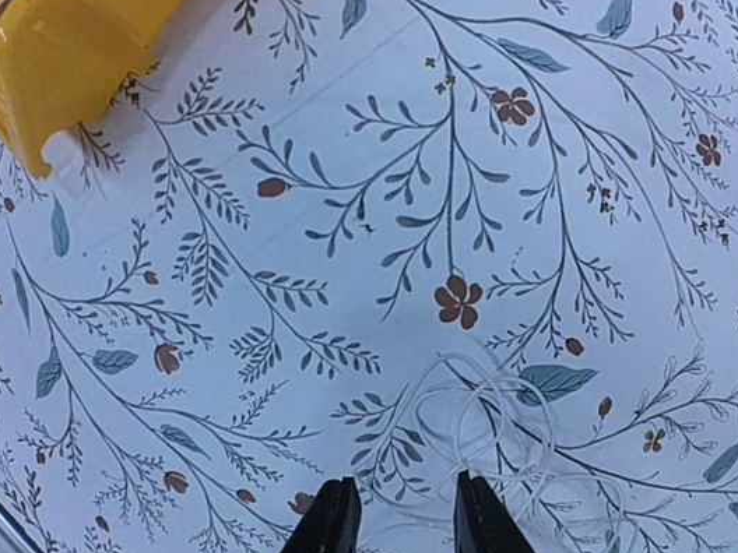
Prompt: From the viewpoint of this shot, is the floral-print table at [368, 131] under 70 millimetres away? True or false?
Response: false

Prompt: If I'm looking through this camera, how far away is the point at [572, 172]? Report lengths in mm. Write numbers in words.
Response: one hundred sixty-four millimetres

Prompt: Q: distance between the point at [133, 461] and the point at [371, 539]? Report lengths in mm. Write numbers in words.
Response: one hundred eight millimetres

